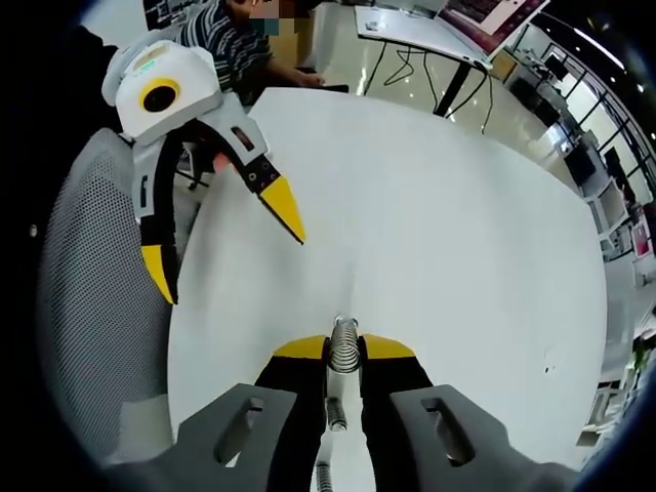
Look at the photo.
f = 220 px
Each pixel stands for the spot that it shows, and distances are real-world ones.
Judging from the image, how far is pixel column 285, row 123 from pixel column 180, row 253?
roughly 245 mm
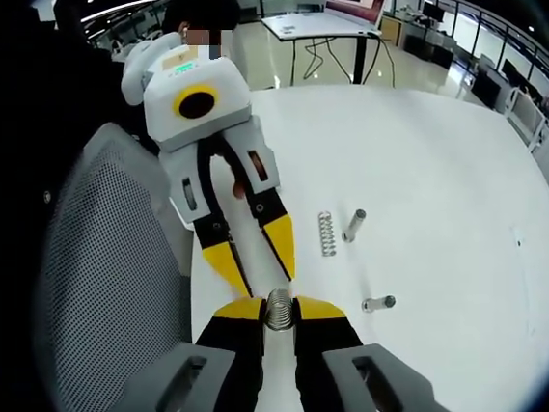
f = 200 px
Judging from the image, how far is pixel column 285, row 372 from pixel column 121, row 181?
roughly 280 mm
